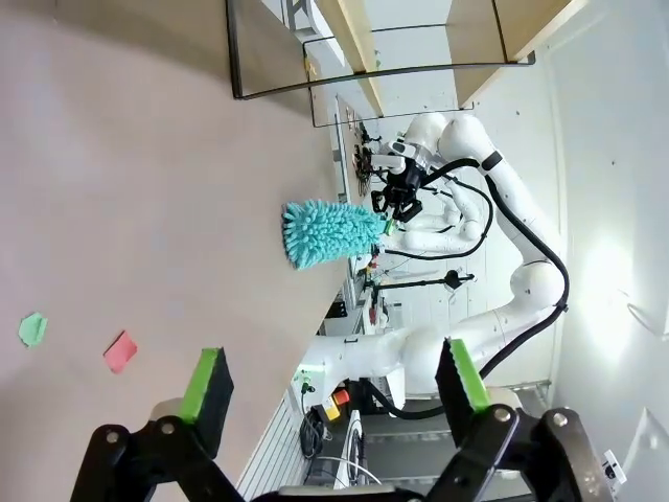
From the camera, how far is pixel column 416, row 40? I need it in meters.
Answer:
approximately 2.877 m
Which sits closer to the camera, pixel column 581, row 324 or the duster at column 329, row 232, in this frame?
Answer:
the duster at column 329, row 232
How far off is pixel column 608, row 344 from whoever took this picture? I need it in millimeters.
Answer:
approximately 2747 mm
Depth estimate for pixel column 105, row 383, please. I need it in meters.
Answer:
approximately 0.198 m
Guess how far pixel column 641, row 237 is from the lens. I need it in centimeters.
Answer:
approximately 227.8 cm
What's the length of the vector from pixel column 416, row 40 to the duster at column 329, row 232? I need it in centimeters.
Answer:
approximately 300.0 cm
